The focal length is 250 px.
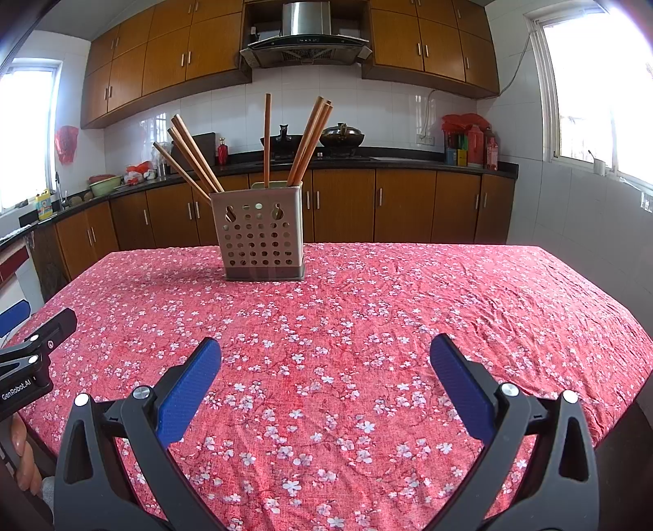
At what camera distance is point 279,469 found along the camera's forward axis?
133 millimetres

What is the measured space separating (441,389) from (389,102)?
214.4 cm

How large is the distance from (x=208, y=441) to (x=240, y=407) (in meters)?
0.044

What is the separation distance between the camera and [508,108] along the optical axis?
1.319m

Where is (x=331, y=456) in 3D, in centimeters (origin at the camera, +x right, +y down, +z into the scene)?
(0.4, 13.8, 14.4)

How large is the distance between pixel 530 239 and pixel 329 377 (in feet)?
6.335

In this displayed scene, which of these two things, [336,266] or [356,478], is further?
[336,266]

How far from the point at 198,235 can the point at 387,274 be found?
4.758ft

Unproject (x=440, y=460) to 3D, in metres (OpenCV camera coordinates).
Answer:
(0.084, 0.144, 0.130)

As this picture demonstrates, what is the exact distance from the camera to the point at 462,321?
0.279 metres

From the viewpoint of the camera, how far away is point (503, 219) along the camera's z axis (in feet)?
5.202

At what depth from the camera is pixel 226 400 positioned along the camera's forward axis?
0.187 meters

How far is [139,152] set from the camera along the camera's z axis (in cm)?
167.7

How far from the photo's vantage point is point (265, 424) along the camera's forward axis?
6.62 inches

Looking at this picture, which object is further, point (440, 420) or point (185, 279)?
point (185, 279)

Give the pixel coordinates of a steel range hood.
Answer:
(306, 29)

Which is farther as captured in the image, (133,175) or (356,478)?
(133,175)

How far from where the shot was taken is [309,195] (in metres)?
1.451
